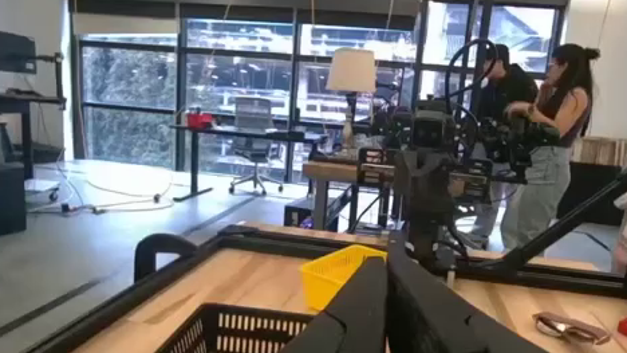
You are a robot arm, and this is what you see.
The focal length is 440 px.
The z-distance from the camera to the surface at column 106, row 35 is 5.31 metres.
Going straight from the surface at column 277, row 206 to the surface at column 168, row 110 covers 1.82 metres.
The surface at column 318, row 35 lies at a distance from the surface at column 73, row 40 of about 2.95 metres.
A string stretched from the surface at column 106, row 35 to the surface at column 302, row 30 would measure 2.34 metres.
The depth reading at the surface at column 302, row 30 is 4.81 metres.
